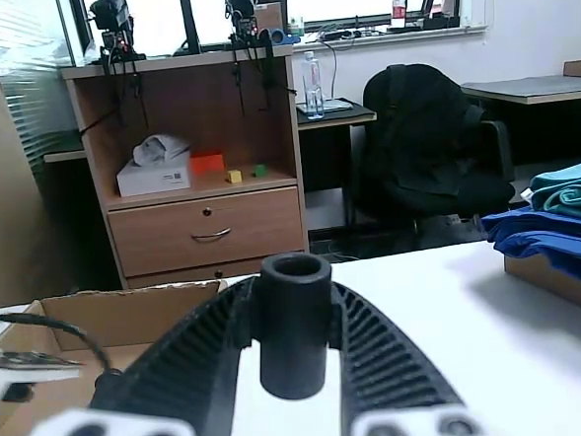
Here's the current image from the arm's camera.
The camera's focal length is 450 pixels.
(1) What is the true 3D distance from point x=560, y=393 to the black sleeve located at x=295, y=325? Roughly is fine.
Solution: roughly 218 mm
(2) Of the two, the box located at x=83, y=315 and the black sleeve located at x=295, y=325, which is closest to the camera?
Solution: the black sleeve
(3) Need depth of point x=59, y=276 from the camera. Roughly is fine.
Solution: roughly 1138 mm
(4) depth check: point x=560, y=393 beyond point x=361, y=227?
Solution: no
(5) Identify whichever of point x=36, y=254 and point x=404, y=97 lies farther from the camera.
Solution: point x=404, y=97
